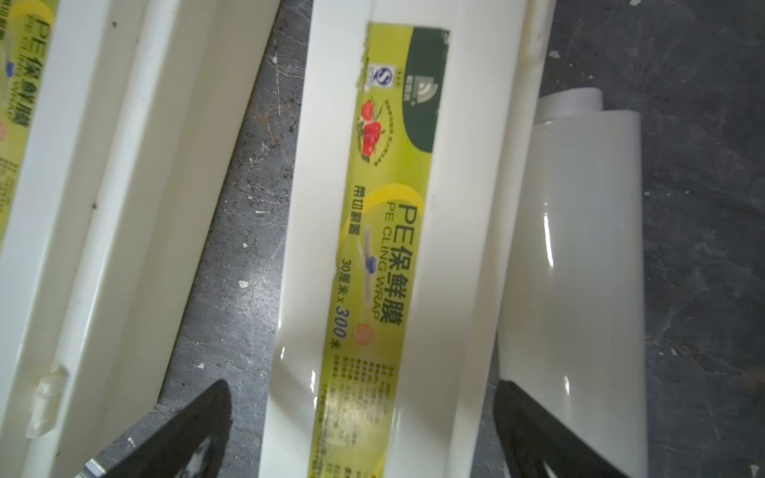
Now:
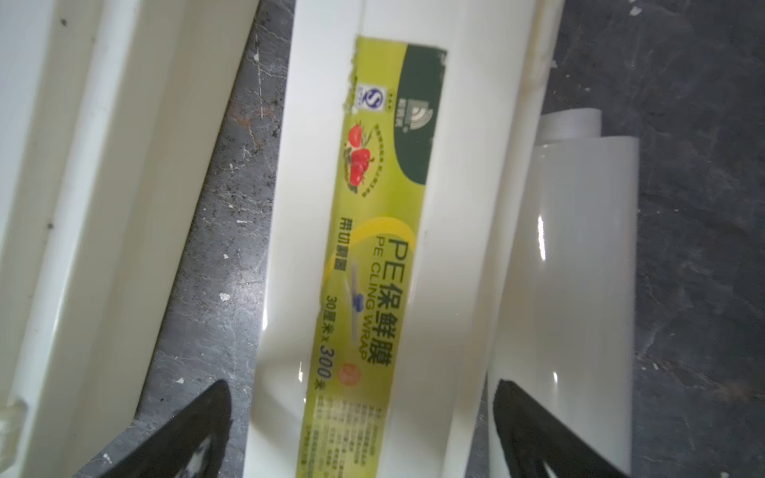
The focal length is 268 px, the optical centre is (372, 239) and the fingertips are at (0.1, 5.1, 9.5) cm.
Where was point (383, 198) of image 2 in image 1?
[393, 166]
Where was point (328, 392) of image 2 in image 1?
[343, 351]
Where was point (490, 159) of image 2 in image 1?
[492, 128]
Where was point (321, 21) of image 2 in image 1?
[337, 14]
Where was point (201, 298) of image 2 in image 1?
[221, 286]
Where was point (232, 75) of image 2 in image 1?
[253, 76]
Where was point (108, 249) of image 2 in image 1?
[142, 230]
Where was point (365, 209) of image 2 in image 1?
[377, 177]
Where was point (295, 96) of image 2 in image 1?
[312, 85]
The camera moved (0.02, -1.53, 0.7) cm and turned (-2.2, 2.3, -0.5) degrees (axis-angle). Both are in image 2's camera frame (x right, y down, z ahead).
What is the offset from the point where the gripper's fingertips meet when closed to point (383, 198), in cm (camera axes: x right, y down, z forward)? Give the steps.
In image 1: (393, 166)
Lens distortion: small
With the camera's turn undone = (393, 166) rotated by (2.2, -2.3, 0.5) degrees = (383, 155)
Shift in y = 155 - 198 = -43 px
Pixels from centre = 155 - 239 = -84 px
Depth = (focal length × move down - pixels from centre × move ahead) / shift = (268 × (-1.53) - (-84) × 0.7) / (-43) = (-410.04 - (-58.8)) / (-43) = -351.24 / (-43) = 8.2 cm
Right of the camera = (x - centre x) × depth / focal length = (383 - 372) × 8.2 / 268 = 0.3 cm
Down from the camera = (y - centre y) × depth / focal length = (198 - 239) × 8.2 / 268 = -1.3 cm
Offset = (right, down, depth) - fingertips = (0.3, -1.3, 8.2) - (0.1, 5.1, 9.5) = (0.2, -6.4, -1.3) cm
Would closing now pinch that exact spot? no
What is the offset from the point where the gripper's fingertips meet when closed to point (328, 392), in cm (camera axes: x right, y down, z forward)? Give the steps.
In image 1: (343, 351)
Lens distortion: small
With the camera's turn undone = (343, 351) rotated by (2.2, -2.3, 0.5) degrees = (332, 339)
Shift in y = 339 - 392 = -53 px
Pixels from centre = 339 - 239 = 100 px
Depth = (focal length × move down - pixels from centre × move ahead) / shift = (268 × (-1.53) - 100 × 0.7) / (-53) = (-410.04 - 70) / (-53) = -480.04 / (-53) = 9.1 cm
Right of the camera ≈ -1.5 cm
Down from the camera ≈ 4.8 cm
Offset = (right, down, depth) - fingertips = (-1.5, 4.8, 9.1) - (0.1, 5.1, 9.5) = (-1.6, -0.3, -0.4) cm
Would closing now pinch that exact spot? yes
